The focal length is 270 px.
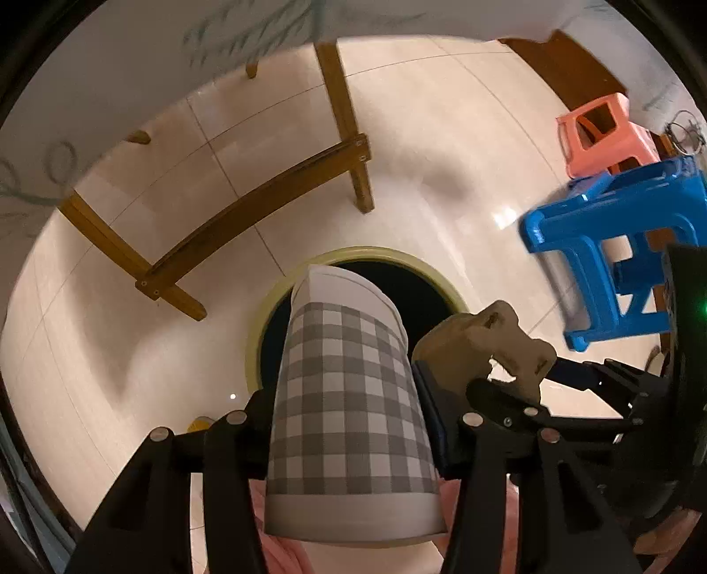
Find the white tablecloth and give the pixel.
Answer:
[133,66]

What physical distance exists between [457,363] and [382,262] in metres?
0.15

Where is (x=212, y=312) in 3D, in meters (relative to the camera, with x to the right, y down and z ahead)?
(-0.269, 0.027, 0.477)

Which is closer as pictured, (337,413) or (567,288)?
(337,413)

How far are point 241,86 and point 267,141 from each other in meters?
0.23

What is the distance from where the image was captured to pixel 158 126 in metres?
0.48

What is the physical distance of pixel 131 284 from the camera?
0.46 m

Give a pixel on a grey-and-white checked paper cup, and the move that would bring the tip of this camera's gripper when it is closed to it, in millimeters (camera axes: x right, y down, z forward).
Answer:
(349, 406), offset (0, -5, -59)

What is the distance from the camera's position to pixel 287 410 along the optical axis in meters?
0.07

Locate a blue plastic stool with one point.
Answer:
(619,247)

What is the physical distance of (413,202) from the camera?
51.7cm

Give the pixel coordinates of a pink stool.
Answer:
(601, 133)

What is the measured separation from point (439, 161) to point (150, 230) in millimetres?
663

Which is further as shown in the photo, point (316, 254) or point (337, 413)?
point (316, 254)

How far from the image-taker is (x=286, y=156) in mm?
504

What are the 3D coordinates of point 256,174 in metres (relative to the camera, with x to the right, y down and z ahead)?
(-0.197, -0.256, 0.497)

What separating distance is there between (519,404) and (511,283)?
51.1 centimetres

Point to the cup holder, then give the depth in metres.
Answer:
(486,345), 0.130 metres

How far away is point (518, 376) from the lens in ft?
0.40

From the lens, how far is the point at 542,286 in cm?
53.6

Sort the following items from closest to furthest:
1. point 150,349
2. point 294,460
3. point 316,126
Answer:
1. point 294,460
2. point 150,349
3. point 316,126

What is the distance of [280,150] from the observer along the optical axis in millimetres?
504
